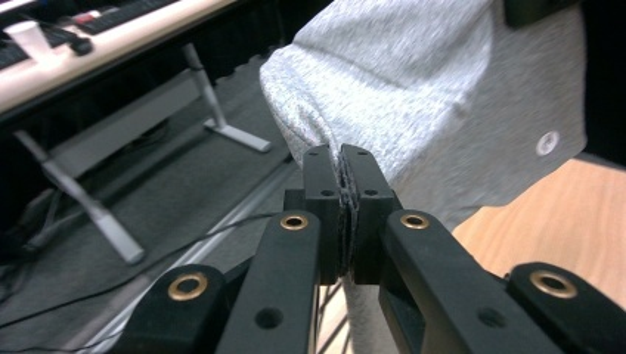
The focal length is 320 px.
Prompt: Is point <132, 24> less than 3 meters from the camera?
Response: Yes

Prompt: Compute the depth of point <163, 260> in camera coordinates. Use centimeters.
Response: 126.8

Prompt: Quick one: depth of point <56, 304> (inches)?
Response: 47.0

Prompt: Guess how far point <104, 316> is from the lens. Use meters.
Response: 1.134

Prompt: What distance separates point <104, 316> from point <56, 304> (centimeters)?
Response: 22.7

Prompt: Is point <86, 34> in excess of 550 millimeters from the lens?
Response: Yes

